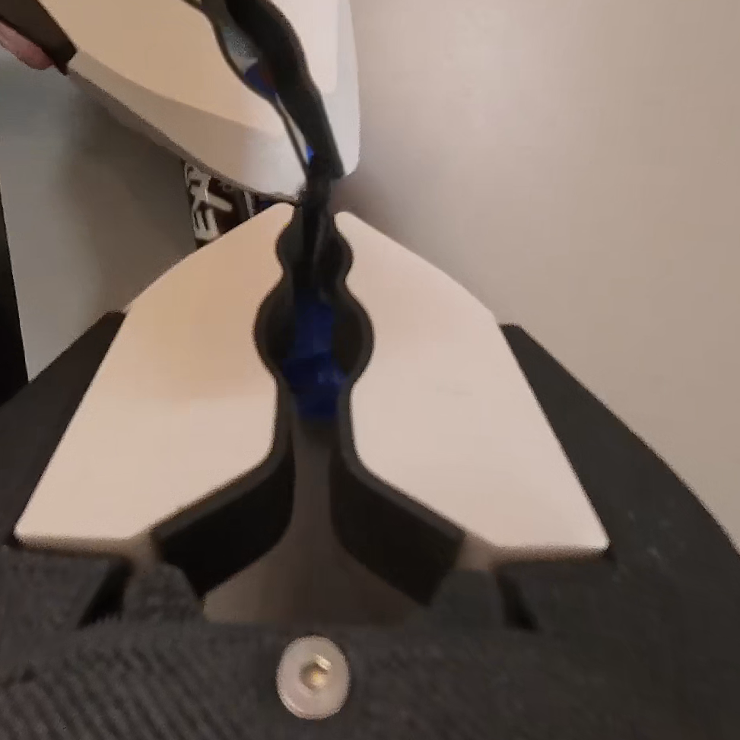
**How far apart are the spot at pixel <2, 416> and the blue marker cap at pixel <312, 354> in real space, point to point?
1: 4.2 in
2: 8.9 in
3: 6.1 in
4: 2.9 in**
4

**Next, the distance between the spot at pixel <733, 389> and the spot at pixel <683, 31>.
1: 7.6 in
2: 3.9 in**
2

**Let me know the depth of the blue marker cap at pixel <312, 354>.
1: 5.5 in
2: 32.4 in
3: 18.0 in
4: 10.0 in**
1

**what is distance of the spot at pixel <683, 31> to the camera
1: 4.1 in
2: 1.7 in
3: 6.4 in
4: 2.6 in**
3

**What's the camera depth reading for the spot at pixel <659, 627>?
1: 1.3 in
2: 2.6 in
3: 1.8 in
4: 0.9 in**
2

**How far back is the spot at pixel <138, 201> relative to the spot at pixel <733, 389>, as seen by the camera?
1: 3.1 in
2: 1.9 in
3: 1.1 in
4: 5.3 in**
2

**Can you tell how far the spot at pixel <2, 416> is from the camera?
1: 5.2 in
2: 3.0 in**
2

